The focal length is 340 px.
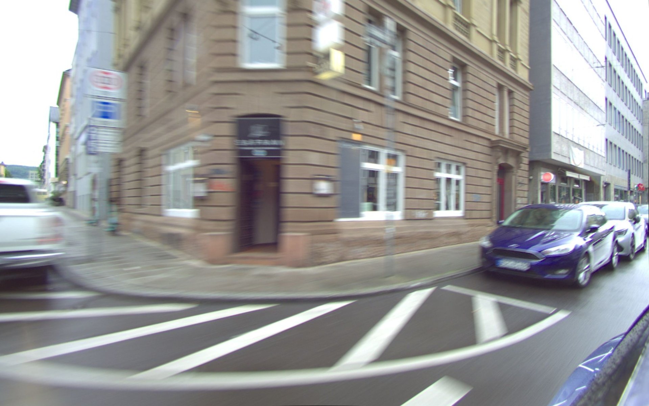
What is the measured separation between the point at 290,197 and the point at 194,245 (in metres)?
2.46

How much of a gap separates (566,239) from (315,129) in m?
5.09

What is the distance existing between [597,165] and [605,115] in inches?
186

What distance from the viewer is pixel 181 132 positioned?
8.63 metres

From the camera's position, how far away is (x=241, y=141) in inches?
280

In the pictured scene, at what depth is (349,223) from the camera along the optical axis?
7.75 metres

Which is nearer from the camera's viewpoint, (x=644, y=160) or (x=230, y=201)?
(x=230, y=201)

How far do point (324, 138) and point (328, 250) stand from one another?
2328 millimetres

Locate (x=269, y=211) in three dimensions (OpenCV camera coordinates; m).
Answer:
(-1.33, 0.32, 8.91)

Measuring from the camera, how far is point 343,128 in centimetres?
770

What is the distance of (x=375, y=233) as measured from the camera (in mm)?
8224

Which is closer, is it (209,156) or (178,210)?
(209,156)

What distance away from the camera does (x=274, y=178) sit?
897 centimetres

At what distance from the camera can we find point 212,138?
23.5 ft

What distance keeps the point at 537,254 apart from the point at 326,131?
4594 mm

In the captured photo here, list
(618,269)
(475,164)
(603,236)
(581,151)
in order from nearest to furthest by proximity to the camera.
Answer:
(603,236), (618,269), (475,164), (581,151)

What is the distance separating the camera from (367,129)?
820cm

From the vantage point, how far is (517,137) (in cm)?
1417

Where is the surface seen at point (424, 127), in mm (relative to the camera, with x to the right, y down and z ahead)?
(3051, -2013, 9822)

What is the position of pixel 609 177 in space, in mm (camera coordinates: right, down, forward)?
(23350, -1682, 27108)

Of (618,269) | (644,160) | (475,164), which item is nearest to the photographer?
(618,269)

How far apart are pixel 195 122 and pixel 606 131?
30.3 metres

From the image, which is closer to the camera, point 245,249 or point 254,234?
point 245,249
